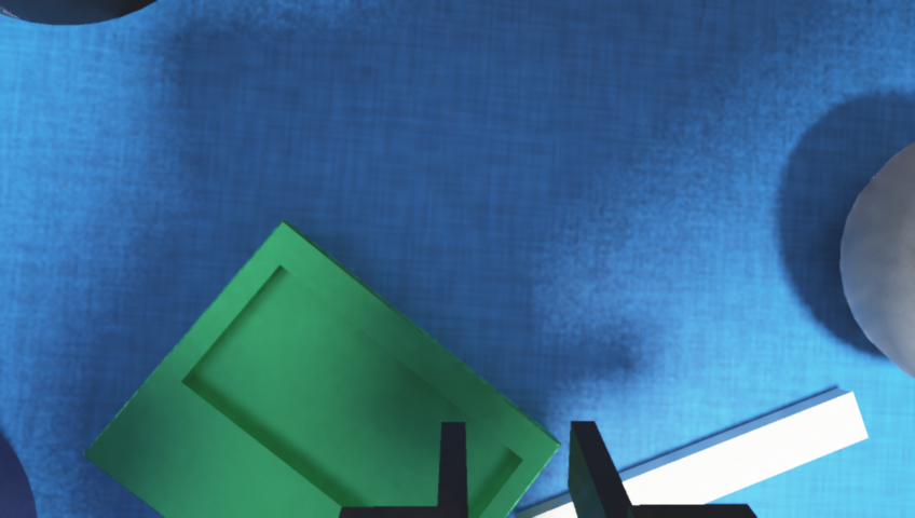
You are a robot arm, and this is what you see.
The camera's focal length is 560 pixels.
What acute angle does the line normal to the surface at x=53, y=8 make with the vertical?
about 84 degrees
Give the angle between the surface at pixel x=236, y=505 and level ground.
about 0 degrees
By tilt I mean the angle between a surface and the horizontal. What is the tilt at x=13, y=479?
about 83 degrees
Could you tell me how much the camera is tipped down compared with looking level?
about 84 degrees
